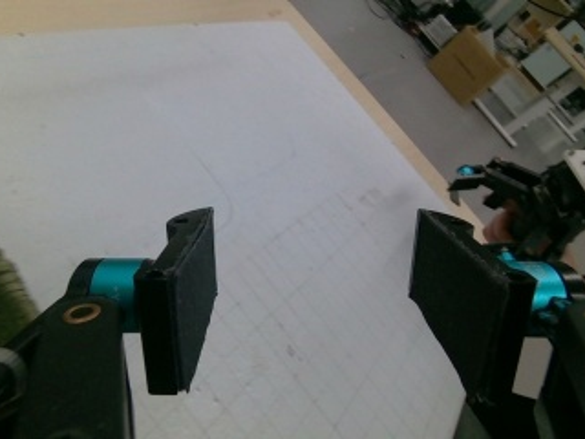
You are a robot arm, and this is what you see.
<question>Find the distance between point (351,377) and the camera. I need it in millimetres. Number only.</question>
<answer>334</answer>
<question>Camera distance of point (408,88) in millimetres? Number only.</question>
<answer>2572</answer>
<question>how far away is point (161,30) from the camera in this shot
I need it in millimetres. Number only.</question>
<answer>424</answer>
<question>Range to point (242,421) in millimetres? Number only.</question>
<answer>262</answer>
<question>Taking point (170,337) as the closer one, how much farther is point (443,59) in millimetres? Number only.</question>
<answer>2842</answer>
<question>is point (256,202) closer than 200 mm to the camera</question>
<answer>no</answer>
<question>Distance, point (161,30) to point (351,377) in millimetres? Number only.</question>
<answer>399</answer>
